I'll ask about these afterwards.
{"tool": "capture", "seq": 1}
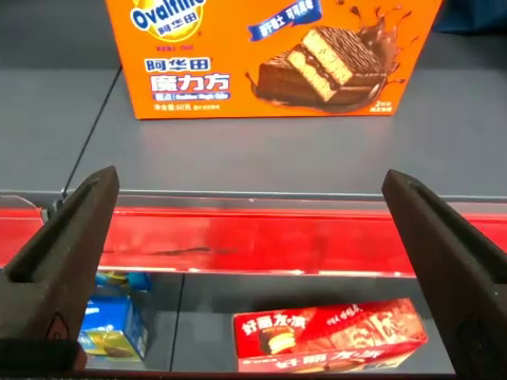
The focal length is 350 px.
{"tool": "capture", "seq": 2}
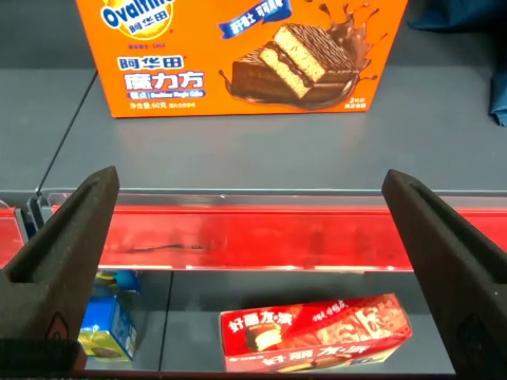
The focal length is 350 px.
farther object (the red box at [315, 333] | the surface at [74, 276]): the red box at [315, 333]
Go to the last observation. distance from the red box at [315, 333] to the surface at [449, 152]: 0.321 m
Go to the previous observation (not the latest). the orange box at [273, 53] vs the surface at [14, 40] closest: the orange box at [273, 53]
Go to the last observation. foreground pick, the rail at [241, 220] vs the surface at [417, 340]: the rail at [241, 220]
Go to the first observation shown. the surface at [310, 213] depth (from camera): 0.199 m
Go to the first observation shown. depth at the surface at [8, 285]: 0.069 m
